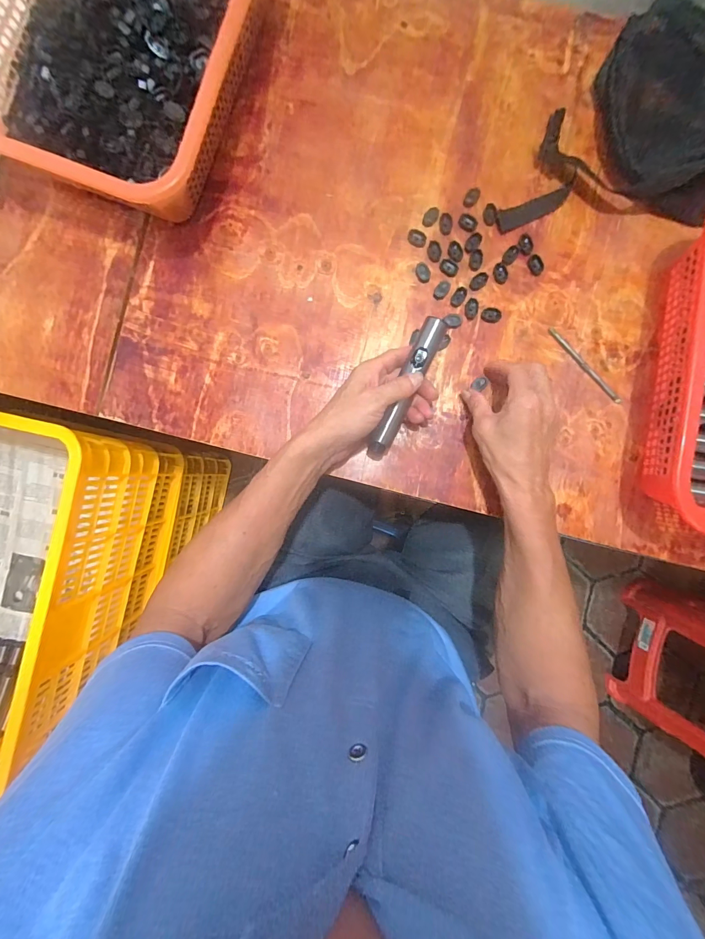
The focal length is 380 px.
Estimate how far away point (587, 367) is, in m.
0.434
